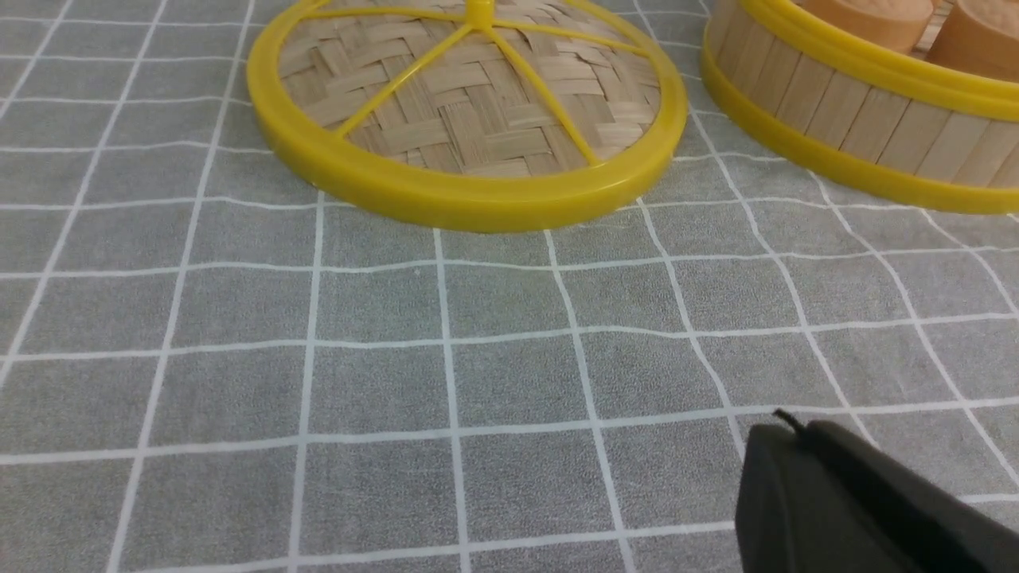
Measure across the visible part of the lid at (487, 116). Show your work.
Actual size ~ 20.6 cm
Edge pixels: (258, 116), (686, 116)
Apparent size = 686 - 258 = 428 px
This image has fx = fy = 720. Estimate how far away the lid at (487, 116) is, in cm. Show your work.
Distance = focal length * actual size / apparent size = 720 * 20.6 / 428 = 34.7 cm
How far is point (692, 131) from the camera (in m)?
0.383
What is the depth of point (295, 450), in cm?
22.1
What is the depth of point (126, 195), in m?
0.293
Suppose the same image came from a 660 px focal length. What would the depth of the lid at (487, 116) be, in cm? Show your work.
Distance = focal length * actual size / apparent size = 660 * 20.6 / 428 = 31.8 cm
